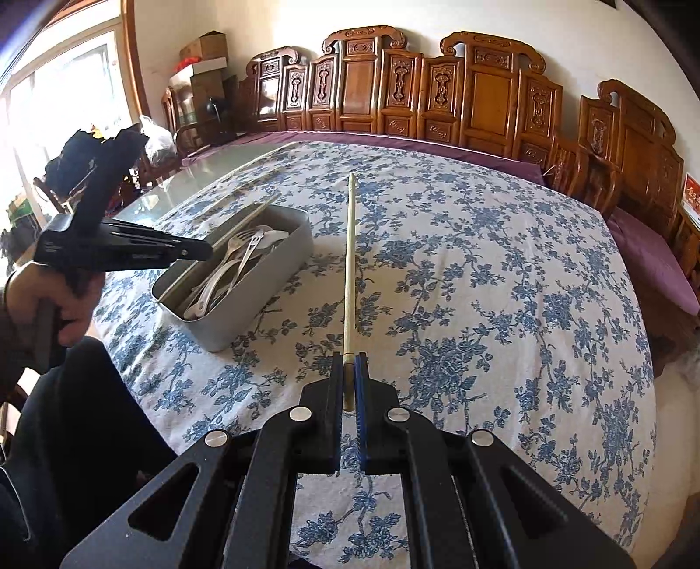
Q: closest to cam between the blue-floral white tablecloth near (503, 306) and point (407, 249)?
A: Should be the blue-floral white tablecloth near (503, 306).
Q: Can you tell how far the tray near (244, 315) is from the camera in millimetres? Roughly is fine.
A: 276 mm from the camera.
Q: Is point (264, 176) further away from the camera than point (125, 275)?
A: yes
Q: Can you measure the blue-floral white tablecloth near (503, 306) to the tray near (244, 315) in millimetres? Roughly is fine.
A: Estimated: 294 mm.
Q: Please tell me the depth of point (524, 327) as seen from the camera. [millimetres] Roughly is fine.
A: I'd estimate 257 mm.
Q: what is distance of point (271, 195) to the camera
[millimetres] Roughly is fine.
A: 520 mm or so.
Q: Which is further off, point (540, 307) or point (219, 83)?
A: It would be point (219, 83).
